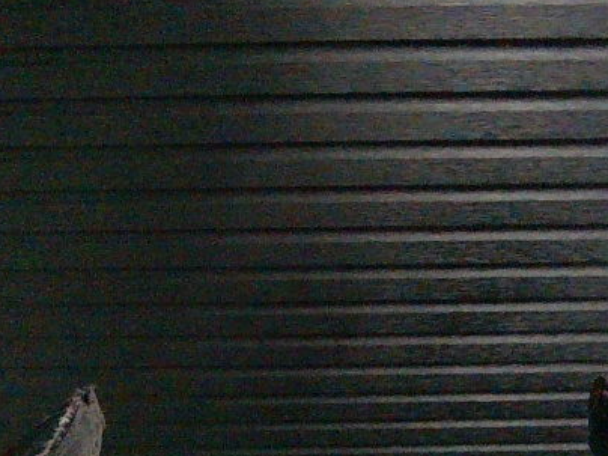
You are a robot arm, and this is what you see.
Tell me how far into the scene point (167, 154) sits, measured from the camera. Measure in cm. Estimated at 27.2 cm.
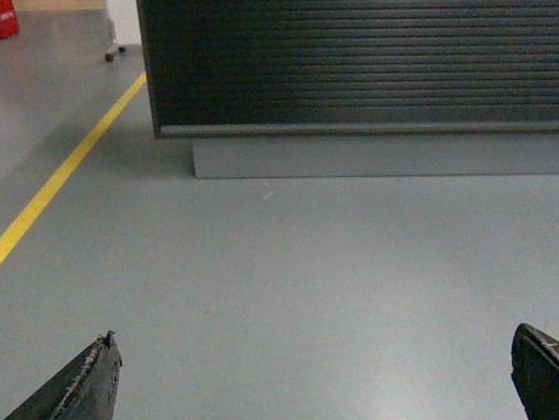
Tell me how far into the scene point (84, 151) sits, measured from the camera. Measure in cm. Estimated at 167.9 cm.
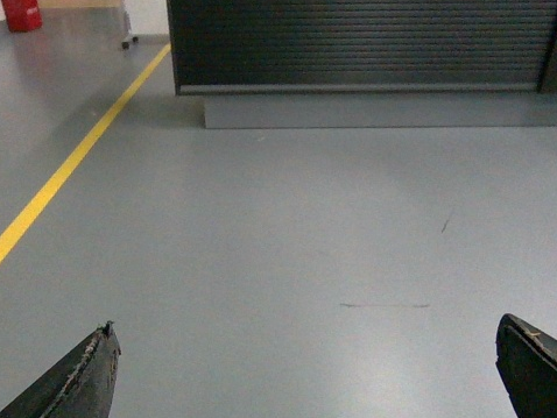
Tell me how far into the scene point (495, 20) sits, measured from the camera. Measure in cm. Estimated at 164.0 cm.
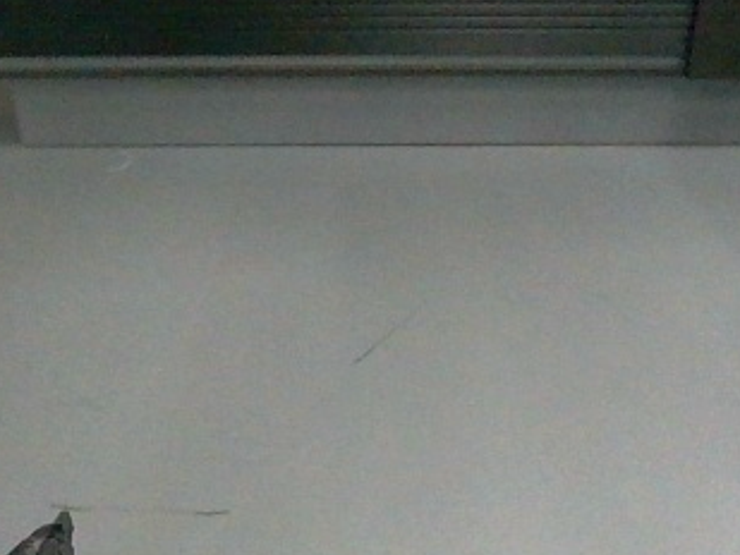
Tell me how far into the scene point (513, 17) sits, measured from the camera. Measure in cm. Estimated at 169.2 cm.
